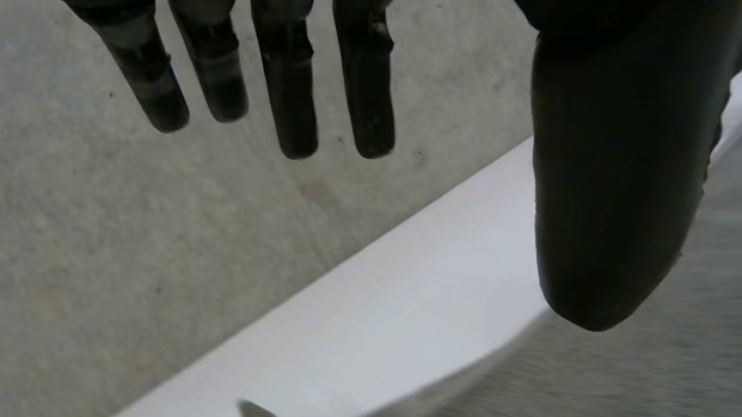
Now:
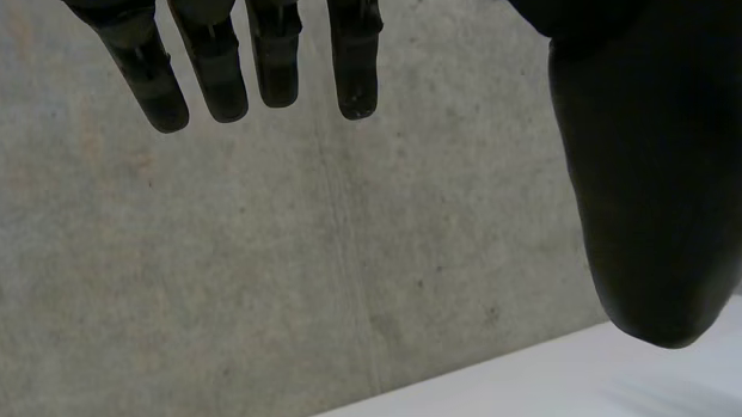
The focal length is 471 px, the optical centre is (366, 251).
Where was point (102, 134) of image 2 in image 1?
[51, 201]
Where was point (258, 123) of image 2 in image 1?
[219, 139]
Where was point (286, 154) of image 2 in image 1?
[258, 164]
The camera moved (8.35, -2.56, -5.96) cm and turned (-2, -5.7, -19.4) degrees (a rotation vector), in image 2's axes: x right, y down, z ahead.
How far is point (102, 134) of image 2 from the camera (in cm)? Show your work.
Same point in image 1: (51, 201)
Lens distortion: small
Corrected for the turn = (51, 201) rotated by (2, 5.7, 19.4) degrees = (147, 98)
Parallax in x = 147 − 102 = 45 px
Pixels from centre = 147 − 366 = -219 px
Depth = (focal length × move right − pixels from centre × move ahead) ÷ parallax = (471 × 8.35 − (-219) × (-5.96)) ÷ 45 = (3932.85 − 1305.24) ÷ 45 = 2627.61 ÷ 45 = 58.4 cm
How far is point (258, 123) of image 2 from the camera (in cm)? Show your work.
Same point in image 1: (219, 139)
Lens distortion: small
Corrected for the turn = (219, 139) rotated by (2, 5.7, 19.4) degrees = (314, 90)
Parallax in x = 314 − 258 = 56 px
Pixels from centre = 314 − 366 = -52 px
Depth = (focal length × move right − pixels from centre × move ahead) ÷ parallax = (471 × 8.35 − (-52) × (-5.96)) ÷ 56 = (3932.85 − 309.92) ÷ 56 = 3622.93 ÷ 56 = 64.7 cm
